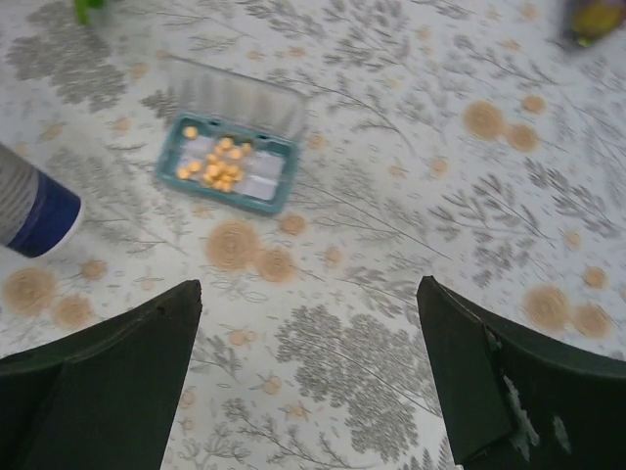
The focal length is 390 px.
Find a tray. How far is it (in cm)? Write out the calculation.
Pixel: (255, 113)
Endpoints: (173, 122), (298, 158)
Apparent size = √((298 − 173)² + (158 − 122)²) = 130 px
Physical size ≈ 11.4 cm
Distance from the camera = focal length × physical size / apparent size = 390 × 11.4 / 130 = 34.2 cm
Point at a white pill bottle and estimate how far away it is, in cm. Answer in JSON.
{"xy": [40, 211], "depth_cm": 22.3}
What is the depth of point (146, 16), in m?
0.374
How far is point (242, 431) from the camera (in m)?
0.304
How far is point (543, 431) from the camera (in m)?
0.069
